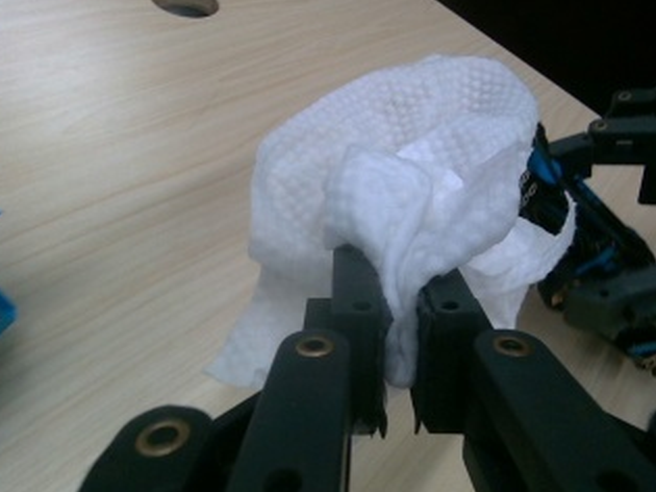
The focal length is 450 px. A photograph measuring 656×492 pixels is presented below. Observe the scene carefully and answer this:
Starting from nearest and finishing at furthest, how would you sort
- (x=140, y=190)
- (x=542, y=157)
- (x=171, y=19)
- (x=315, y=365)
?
1. (x=315, y=365)
2. (x=542, y=157)
3. (x=140, y=190)
4. (x=171, y=19)

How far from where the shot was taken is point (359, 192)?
3.82 inches

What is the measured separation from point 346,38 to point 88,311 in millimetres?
292

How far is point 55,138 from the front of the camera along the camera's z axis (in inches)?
9.28

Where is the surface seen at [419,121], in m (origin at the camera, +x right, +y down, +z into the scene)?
(0.024, -0.033, 0.119)

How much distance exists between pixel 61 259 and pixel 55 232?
15 mm

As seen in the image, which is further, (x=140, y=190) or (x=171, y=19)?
(x=171, y=19)

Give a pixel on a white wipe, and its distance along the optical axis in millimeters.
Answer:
[402, 205], 95 millimeters

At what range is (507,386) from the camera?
2.33 inches

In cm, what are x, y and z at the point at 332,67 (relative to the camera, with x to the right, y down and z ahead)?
(0.3, -13.4, 33.9)

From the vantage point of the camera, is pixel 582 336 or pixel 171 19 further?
pixel 171 19

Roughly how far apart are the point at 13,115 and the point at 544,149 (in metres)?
0.262

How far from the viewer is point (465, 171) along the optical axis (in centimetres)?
9.9

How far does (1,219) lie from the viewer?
0.202m

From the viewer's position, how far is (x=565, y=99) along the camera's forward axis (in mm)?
410

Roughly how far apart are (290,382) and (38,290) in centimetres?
17.0

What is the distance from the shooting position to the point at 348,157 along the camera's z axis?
4.01 inches

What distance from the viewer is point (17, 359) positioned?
17.1cm
